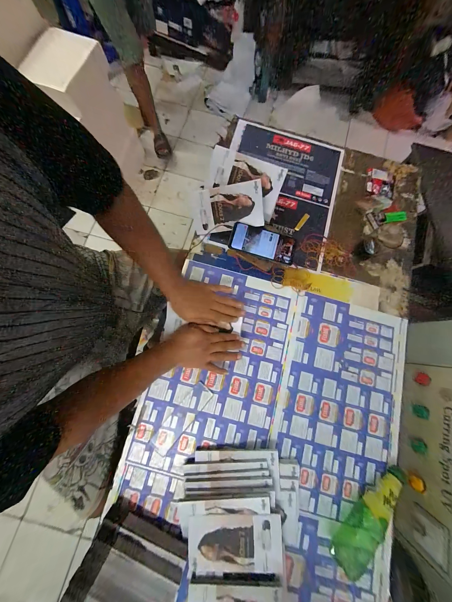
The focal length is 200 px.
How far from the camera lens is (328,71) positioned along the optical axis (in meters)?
1.494

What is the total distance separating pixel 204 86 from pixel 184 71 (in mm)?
284

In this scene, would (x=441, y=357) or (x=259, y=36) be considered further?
(x=259, y=36)

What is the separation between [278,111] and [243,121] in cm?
146.5

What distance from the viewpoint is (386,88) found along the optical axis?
1.427m

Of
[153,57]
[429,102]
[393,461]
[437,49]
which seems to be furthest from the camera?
[153,57]

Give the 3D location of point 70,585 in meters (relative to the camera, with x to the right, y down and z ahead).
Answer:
(-0.273, 0.500, 0.358)

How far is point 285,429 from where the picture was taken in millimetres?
466

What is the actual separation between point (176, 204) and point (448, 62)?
1.925 meters

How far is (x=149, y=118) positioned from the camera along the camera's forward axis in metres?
1.411

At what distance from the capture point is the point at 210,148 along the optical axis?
4.978 ft

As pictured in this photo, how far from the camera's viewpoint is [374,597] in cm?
40.4

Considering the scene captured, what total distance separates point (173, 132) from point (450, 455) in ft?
7.018

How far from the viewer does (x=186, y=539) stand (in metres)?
0.402

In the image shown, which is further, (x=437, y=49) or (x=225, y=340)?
(x=437, y=49)

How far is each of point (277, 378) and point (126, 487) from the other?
403 mm

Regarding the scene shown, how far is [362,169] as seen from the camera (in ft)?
2.028

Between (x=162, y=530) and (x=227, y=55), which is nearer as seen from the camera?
(x=162, y=530)

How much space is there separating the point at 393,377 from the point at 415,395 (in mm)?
86

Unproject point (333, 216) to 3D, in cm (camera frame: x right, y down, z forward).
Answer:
(30.5, -24.0, 57.7)

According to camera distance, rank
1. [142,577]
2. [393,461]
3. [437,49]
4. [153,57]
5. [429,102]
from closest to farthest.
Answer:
[142,577] < [393,461] < [437,49] < [429,102] < [153,57]

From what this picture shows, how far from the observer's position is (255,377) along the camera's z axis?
1.588 feet

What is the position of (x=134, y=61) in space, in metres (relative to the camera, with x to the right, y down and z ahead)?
(-0.547, -1.427, 1.214)
